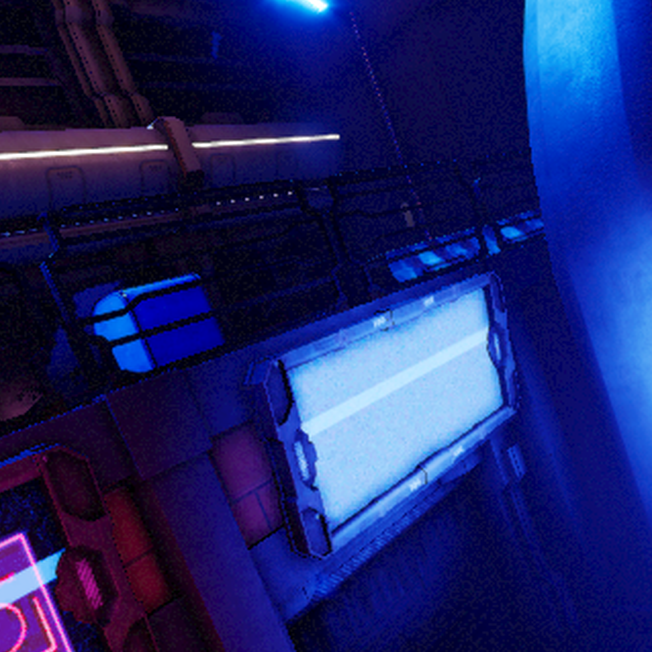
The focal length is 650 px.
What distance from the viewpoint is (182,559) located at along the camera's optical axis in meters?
4.05

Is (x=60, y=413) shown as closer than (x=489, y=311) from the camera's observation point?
Yes

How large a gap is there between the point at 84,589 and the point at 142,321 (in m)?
2.56

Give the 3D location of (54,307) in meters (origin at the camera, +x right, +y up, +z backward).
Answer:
(-4.44, 0.20, -10.89)

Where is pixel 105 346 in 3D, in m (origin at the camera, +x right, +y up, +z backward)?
(-1.48, -0.17, -4.41)

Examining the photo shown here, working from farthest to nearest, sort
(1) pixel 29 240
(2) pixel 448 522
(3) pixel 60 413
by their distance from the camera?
(1) pixel 29 240 → (2) pixel 448 522 → (3) pixel 60 413

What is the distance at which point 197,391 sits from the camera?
456 centimetres

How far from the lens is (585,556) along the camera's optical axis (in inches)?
311

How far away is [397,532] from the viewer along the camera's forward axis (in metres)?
6.71

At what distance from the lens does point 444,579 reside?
23.7 ft

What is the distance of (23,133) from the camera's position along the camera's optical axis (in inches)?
408

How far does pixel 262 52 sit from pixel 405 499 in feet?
42.1

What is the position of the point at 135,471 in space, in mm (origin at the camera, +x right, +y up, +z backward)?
(-1209, -941, -4031)

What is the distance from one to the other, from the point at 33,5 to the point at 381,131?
6863 millimetres

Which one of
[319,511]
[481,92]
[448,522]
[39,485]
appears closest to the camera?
[39,485]

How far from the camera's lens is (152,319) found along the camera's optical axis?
219 inches

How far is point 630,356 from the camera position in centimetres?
761

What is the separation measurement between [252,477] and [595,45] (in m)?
6.40

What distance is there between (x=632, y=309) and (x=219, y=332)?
182 inches

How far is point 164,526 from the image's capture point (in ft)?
13.4

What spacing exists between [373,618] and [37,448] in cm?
419

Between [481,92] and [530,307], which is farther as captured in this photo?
[481,92]
